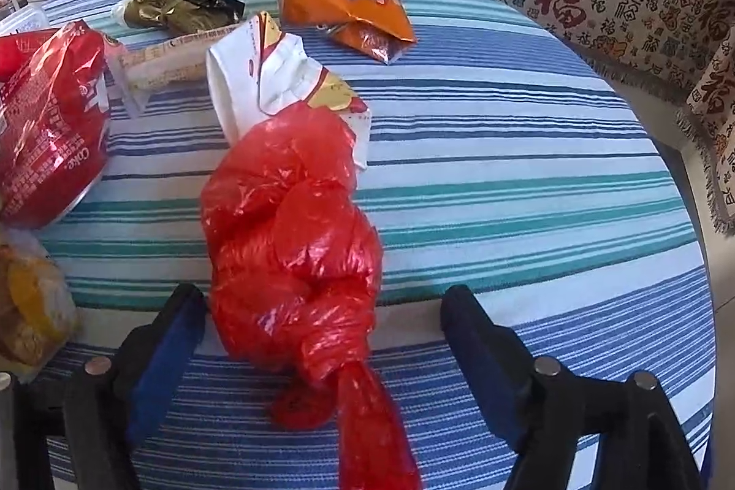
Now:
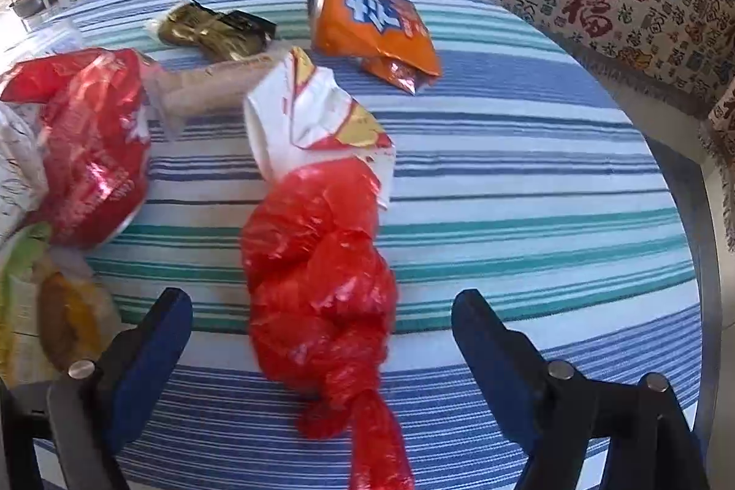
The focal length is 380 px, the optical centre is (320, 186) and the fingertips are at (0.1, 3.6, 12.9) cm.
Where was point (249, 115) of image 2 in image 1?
[212, 71]
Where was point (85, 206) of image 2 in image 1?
[37, 176]
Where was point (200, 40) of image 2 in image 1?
[166, 20]
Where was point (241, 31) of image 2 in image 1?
[208, 9]
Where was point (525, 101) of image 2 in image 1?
[505, 70]
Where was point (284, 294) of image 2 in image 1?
[249, 252]
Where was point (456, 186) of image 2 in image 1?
[437, 149]
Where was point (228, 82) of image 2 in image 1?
[193, 52]
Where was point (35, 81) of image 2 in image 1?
out of view
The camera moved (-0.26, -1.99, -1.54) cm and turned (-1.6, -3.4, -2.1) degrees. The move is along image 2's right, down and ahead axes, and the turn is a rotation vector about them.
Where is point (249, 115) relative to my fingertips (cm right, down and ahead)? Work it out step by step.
Match in image 1: (212, 71)
Lens distortion: too large to triangulate
Estimated depth: about 15.4 cm
Right of the camera = (x - centre x) * depth / focal length = (249 - 320) * 15.4 / 380 = -2.9 cm
Down from the camera = (y - centre y) * depth / focal length = (115 - 186) * 15.4 / 380 = -2.9 cm
Offset = (right, down, depth) - fingertips = (-2.9, -2.9, 15.4) - (0.1, 3.6, 12.9) = (-3.0, -6.5, 2.5) cm
Between the fingers? no
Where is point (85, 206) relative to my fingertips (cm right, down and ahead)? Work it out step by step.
Match in image 1: (37, 176)
Lens distortion: too large to triangulate
Estimated depth: about 14.0 cm
Right of the camera: about -10.1 cm
Down from the camera: about 0.9 cm
Offset = (right, down, depth) - fingertips = (-10.1, 0.9, 14.0) - (0.1, 3.6, 12.9) = (-10.2, -2.7, 1.1) cm
Between the fingers? no
